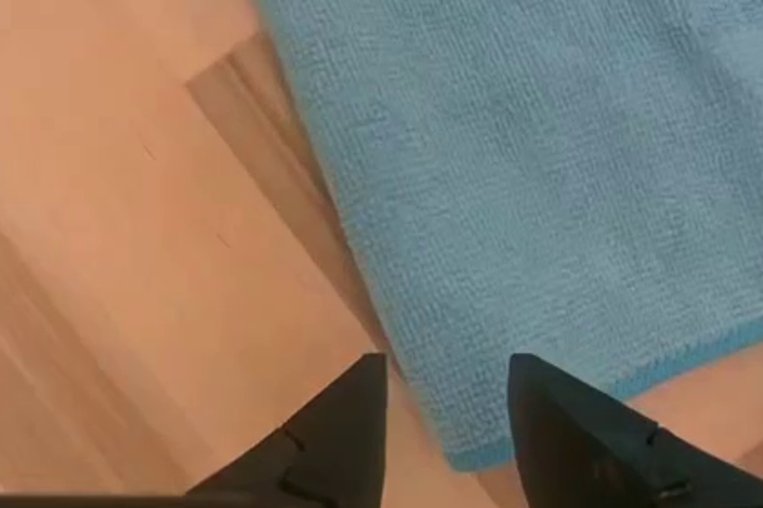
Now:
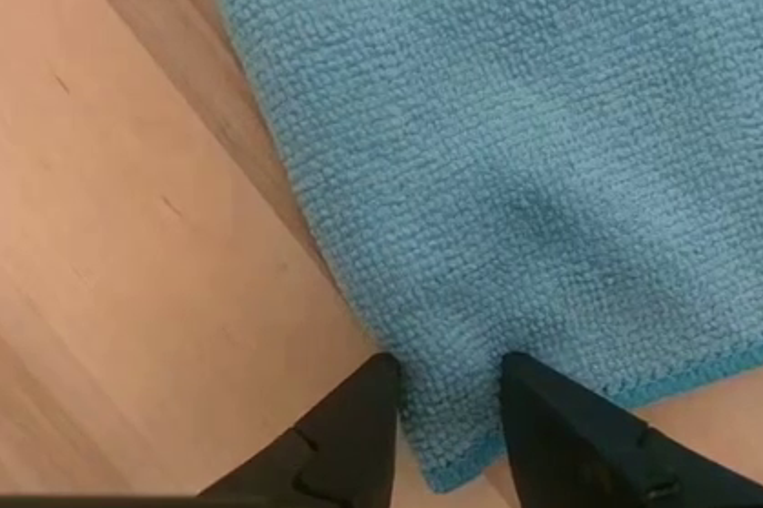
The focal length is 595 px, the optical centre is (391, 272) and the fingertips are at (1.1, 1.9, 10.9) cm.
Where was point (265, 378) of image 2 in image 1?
[291, 380]
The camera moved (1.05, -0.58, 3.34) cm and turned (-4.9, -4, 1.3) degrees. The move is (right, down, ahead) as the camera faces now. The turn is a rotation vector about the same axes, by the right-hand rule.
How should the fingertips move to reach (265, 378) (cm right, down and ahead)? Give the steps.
In image 1: (291, 380)
Lens distortion: small
With the camera's turn undone = (291, 380) rotated by (4.9, 4, -1.3) degrees = (336, 329)
Parallax in x = 336 - 265 = 71 px
Pixels from centre = 336 - 391 = -55 px
Depth = (focal length · move right - pixels from centre · move ahead) / parallax = (595 · 1.05 - (-55) · 3.34) / 71 = (624.75 - (-183.7)) / 71 = 808.45 / 71 = 11.4 cm
Right of the camera = (x - centre x) · depth / focal length = (265 - 391) · 11.4 / 595 = -2.4 cm
Down from the camera = (y - centre y) · depth / focal length = (378 - 272) · 11.4 / 595 = 2.0 cm
From the fingertips = (right, down, depth) - fingertips = (-2.4, 2.0, 11.4) - (1.1, 1.9, 10.9) = (-3.5, 0.1, 0.5) cm
Between the fingers? maybe
